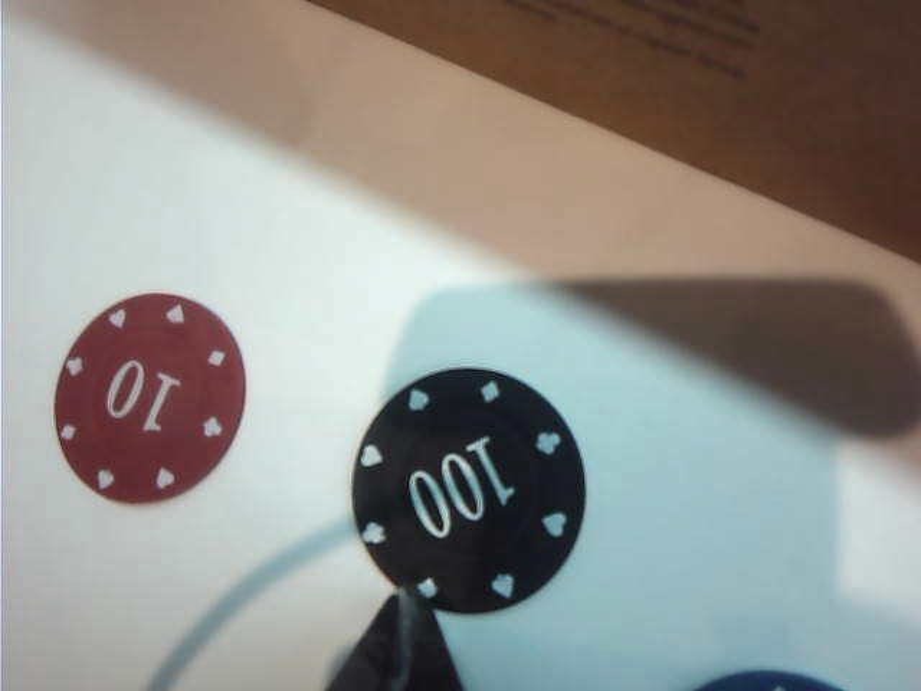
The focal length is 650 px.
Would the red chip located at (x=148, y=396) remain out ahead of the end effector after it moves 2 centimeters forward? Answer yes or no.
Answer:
Yes.
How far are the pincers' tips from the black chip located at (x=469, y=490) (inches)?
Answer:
0.8 inches.
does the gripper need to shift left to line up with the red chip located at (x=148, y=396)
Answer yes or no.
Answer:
Yes.
